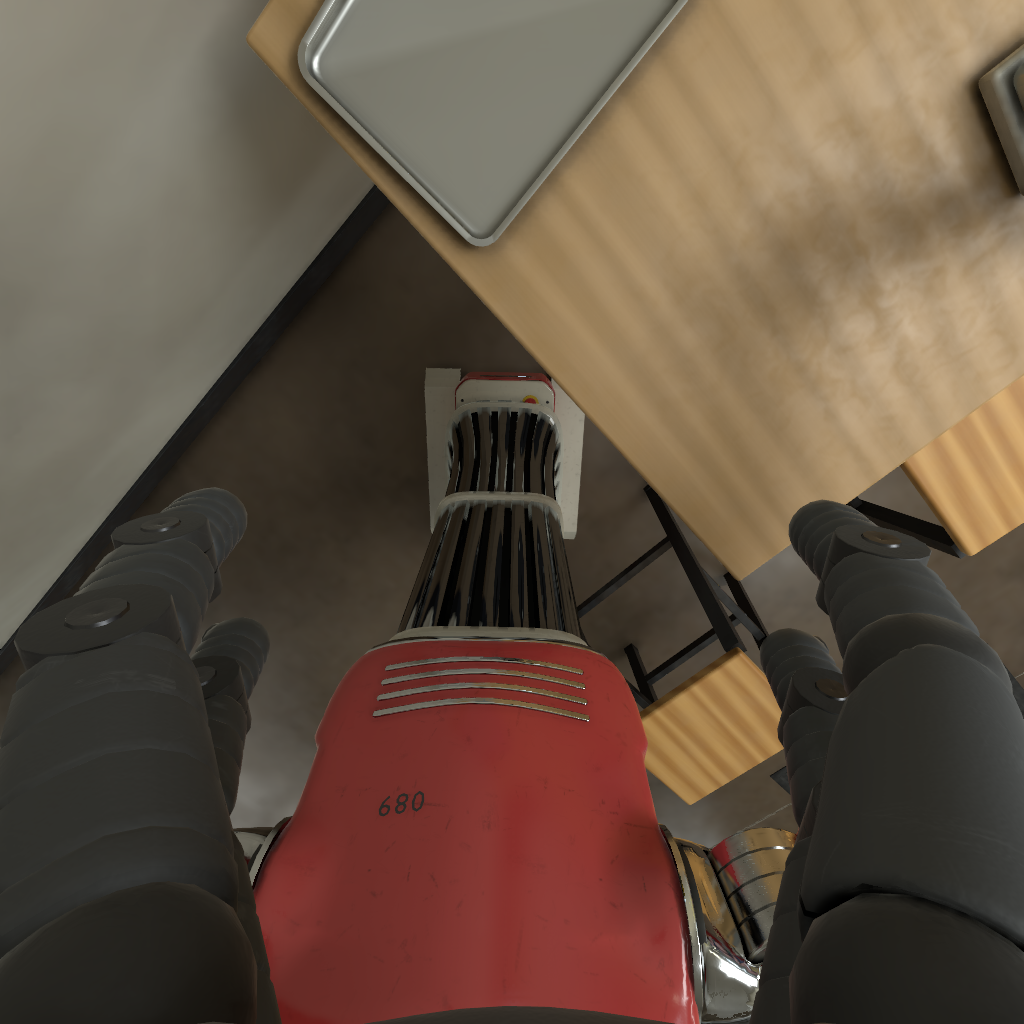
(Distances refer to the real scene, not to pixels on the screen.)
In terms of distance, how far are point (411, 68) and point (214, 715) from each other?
0.628 m

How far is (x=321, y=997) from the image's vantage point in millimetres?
324

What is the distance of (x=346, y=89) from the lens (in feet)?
1.699

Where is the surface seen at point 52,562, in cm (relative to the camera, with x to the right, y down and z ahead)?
(-139.9, 15.4, 158.1)

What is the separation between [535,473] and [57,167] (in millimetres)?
869

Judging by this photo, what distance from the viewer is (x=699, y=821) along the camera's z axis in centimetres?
239.3

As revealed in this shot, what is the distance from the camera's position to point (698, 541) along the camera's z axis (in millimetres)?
1861

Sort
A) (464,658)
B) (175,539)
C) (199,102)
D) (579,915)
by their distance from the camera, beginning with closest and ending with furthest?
(175,539)
(579,915)
(464,658)
(199,102)

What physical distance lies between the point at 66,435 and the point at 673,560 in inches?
68.49

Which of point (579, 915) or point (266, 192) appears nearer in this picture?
point (579, 915)

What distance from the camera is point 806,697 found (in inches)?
4.46

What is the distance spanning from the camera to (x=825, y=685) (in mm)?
116

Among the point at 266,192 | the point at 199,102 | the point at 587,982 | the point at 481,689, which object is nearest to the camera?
the point at 587,982

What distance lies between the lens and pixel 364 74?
1.684 feet

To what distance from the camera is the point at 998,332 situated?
0.602 meters

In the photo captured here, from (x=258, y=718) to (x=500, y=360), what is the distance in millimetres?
1780

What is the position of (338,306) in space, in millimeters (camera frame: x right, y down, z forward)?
(-526, -623, 1575)

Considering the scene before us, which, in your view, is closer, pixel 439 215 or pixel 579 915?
pixel 579 915

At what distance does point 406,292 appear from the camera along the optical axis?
1.559m

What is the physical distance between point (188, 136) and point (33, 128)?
0.213 m

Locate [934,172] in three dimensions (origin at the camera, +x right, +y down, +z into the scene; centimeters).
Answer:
(44.2, -35.5, 54.3)

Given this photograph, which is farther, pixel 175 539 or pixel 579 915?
pixel 579 915

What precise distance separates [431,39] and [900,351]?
608 millimetres
